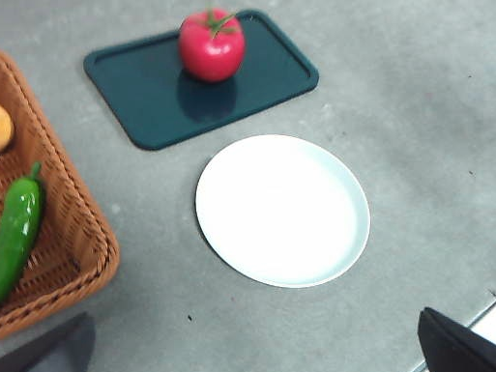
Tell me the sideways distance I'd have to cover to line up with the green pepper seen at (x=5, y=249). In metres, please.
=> Taken left-right from the claw, the green pepper seen at (x=5, y=249) is located 0.211 m to the left.
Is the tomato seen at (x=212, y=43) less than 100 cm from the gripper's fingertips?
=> yes
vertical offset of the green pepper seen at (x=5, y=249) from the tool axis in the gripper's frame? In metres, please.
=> For the arm to point straight at the green pepper seen at (x=5, y=249), its up/down shift in the tool frame is 0.083 m down.
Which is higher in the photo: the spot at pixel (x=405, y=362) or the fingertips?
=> In the photo, the fingertips appear higher than the spot at pixel (x=405, y=362).
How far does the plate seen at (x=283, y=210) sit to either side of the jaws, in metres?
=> The lateral move that lines the hand up with the plate seen at (x=283, y=210) is 0.026 m to the right.
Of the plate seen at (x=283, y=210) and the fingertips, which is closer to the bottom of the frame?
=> The fingertips are closer to the bottom edge than the plate seen at (x=283, y=210).
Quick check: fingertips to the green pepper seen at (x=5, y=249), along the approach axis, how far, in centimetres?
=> The green pepper seen at (x=5, y=249) lies ahead of the gripper tips, along the gripper axis, by 22.8 cm.
